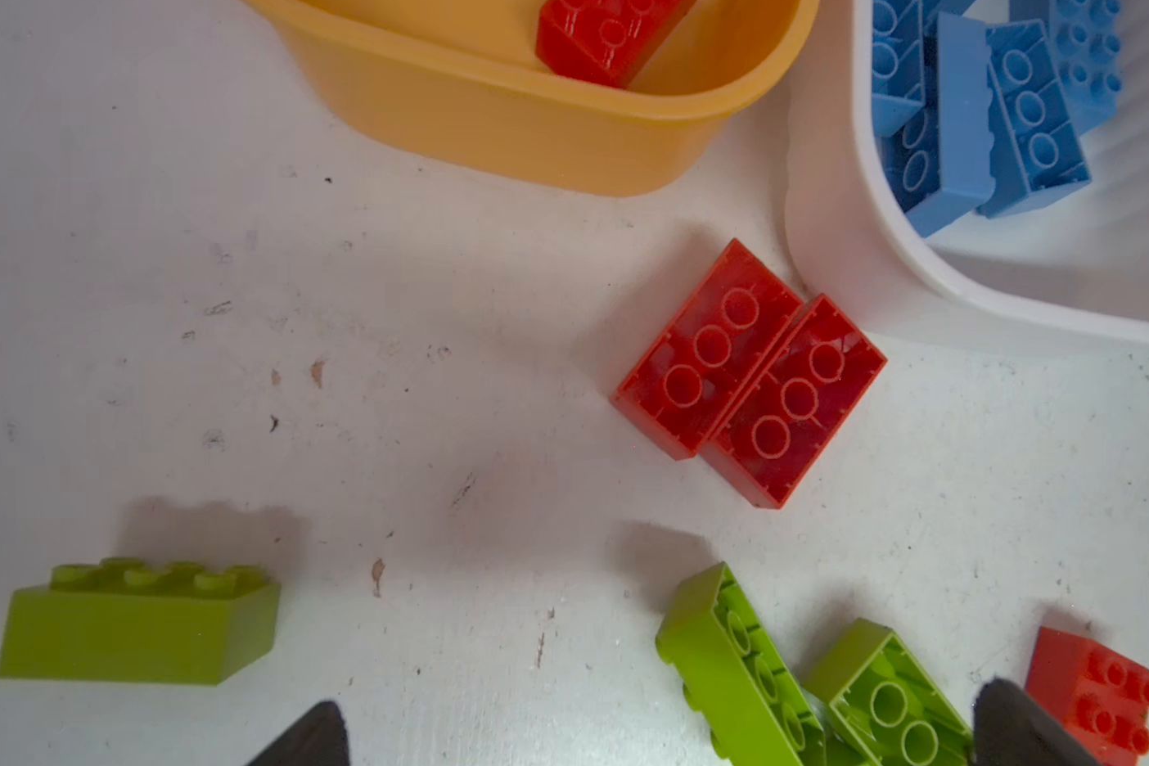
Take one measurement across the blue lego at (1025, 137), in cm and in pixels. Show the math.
True size ≈ 6.8 cm
Edges: (1006, 23), (1037, 208)
Apparent size = √((1037 - 1006)² + (208 - 23)²) = 188 px
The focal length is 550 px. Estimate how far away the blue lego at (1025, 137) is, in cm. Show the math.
Depth = focal length × true size / apparent size = 550 × 6.8 / 188 = 19.9 cm
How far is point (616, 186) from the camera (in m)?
0.183
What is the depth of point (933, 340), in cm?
19.9
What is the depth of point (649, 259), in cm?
20.2
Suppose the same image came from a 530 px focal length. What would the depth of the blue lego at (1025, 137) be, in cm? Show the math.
Depth = focal length × true size / apparent size = 530 × 6.8 / 188 = 19.2 cm
